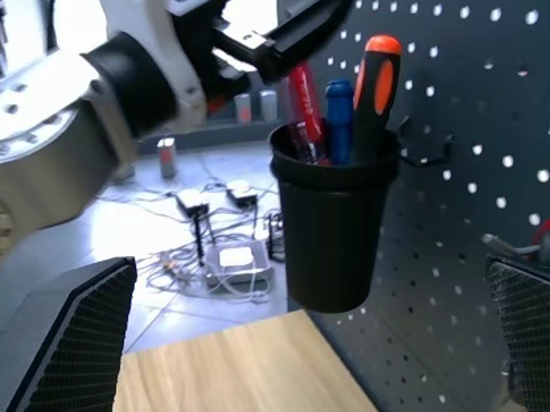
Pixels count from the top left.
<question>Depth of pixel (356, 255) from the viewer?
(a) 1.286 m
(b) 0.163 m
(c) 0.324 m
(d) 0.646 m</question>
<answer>(c)</answer>
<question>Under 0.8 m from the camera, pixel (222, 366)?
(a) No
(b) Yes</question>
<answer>(b)</answer>
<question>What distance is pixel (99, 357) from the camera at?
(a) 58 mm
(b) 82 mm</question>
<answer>(b)</answer>
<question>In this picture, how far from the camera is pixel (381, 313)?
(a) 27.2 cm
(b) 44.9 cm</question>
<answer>(b)</answer>
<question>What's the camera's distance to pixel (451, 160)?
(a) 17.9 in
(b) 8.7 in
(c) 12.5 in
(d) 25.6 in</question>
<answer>(c)</answer>
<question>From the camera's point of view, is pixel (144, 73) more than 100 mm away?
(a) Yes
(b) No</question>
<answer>(a)</answer>
